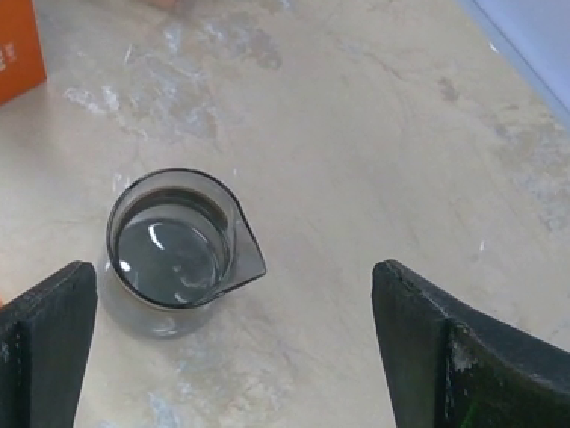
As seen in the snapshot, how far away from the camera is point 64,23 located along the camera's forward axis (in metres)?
0.442

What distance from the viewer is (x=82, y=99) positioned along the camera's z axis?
43.1 centimetres

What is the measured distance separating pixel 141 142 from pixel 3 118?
0.100 meters

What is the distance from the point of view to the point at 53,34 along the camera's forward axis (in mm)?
438

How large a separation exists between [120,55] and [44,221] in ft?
0.465

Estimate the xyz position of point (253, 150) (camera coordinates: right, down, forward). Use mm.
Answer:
(-25, -49, 458)

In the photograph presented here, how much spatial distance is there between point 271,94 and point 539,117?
24.3 centimetres

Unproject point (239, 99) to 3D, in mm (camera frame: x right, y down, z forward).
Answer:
(-36, -90, 466)

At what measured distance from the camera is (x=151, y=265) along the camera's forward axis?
0.308m

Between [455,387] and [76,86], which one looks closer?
[455,387]

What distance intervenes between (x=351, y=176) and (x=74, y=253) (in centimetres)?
21.8

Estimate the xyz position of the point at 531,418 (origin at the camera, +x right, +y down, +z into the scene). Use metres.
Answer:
(0.029, 0.024, 0.073)

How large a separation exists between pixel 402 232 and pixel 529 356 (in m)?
0.390

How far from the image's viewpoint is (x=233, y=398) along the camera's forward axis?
1.336ft

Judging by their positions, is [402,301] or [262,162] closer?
[402,301]

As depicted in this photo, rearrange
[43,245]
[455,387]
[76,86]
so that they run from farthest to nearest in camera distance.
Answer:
[76,86]
[43,245]
[455,387]

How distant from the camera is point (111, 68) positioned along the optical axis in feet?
1.454

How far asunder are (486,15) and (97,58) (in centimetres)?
35.6

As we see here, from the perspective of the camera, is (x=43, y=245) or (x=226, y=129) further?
(x=226, y=129)

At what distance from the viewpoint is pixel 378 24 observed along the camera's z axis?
0.519 meters

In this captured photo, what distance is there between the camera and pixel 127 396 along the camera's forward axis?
0.389 metres

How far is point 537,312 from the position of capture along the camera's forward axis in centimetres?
48.8

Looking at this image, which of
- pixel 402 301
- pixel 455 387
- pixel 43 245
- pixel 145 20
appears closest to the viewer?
pixel 455 387
